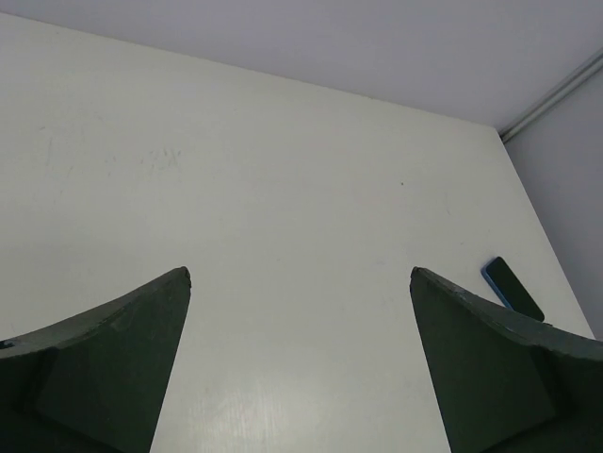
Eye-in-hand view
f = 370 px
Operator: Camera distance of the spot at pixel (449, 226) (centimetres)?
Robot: I'd say 72.6cm.
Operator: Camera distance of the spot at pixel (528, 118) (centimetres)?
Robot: I'd say 95.7cm.
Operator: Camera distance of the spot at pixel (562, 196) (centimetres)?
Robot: I'd say 87.6cm.
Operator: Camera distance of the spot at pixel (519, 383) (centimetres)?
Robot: I'd say 7.3cm.
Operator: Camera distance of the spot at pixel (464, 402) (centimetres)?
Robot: I'd say 9.9cm.
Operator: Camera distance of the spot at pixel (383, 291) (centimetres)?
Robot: I'd say 59.0cm.
